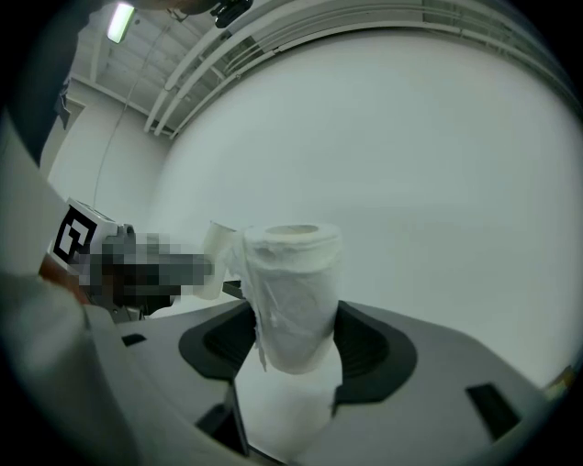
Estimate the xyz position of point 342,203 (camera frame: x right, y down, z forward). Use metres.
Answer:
(0.110, -0.064, 0.281)

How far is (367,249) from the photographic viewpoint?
0.25m

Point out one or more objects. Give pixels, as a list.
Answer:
- new roll (292, 296)

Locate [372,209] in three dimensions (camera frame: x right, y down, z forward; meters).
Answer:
(0.162, -0.047, 0.253)

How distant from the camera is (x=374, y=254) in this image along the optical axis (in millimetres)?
240

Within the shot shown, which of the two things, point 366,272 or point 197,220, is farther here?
point 197,220

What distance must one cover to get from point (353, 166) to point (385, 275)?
0.794ft

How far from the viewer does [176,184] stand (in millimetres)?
825

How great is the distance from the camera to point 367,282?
23.7cm

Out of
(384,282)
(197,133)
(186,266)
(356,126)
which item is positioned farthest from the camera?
(197,133)

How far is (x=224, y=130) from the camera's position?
62.7 cm

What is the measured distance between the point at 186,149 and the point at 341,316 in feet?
4.88

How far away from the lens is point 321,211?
300mm

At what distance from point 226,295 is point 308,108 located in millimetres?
660

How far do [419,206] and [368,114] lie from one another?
289mm

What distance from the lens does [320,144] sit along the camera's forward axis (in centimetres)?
32.9

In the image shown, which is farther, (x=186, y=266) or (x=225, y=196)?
(x=225, y=196)

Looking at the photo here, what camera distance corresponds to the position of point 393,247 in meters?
0.23
